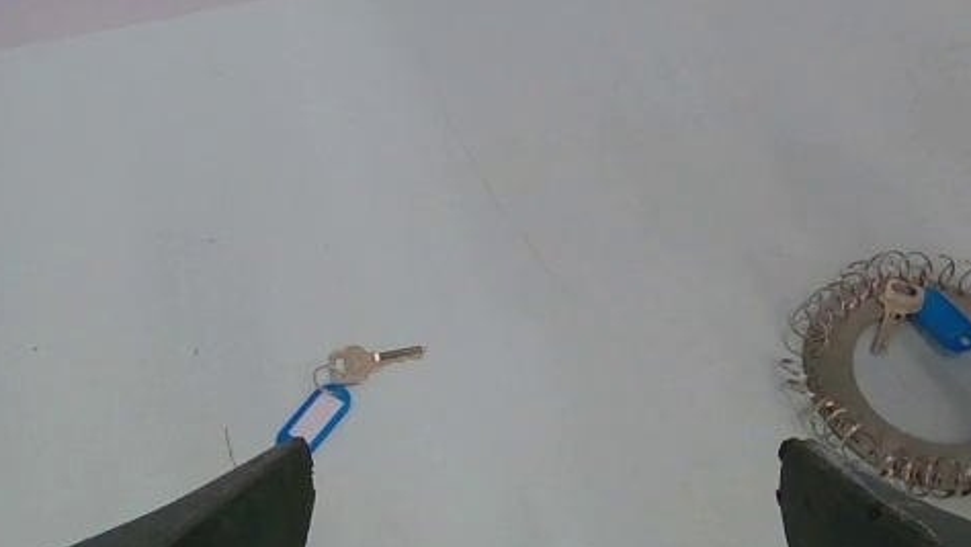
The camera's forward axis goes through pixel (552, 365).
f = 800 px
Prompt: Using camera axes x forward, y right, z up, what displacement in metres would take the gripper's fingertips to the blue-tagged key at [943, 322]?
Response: (0.305, 0.225, 0.042)

